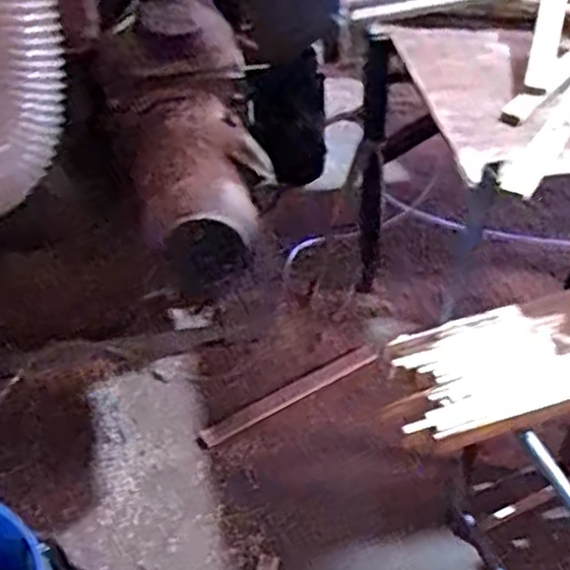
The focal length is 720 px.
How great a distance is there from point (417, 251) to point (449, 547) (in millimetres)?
900

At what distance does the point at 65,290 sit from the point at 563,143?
1.14m

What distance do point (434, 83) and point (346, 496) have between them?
0.86 meters

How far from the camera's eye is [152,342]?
1.85 meters

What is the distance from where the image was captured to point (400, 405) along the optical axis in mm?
1131

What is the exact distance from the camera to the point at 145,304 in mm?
1832

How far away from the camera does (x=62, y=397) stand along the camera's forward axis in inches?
69.91

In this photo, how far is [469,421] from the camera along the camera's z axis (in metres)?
1.09

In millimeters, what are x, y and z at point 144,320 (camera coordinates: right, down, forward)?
(-331, 102, 1838)

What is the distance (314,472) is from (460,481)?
13.27 inches

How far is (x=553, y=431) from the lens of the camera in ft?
4.55

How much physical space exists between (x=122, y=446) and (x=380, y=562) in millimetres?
638

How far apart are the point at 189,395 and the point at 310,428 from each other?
31.2cm

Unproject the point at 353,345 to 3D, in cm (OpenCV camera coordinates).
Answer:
(18.6, 17.1, 193.3)

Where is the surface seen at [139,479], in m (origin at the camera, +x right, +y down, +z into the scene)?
(-0.318, 0.437, 1.609)

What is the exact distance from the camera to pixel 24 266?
5.723ft

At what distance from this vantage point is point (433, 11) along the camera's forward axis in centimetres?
158.8

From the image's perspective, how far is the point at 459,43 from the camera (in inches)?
60.71
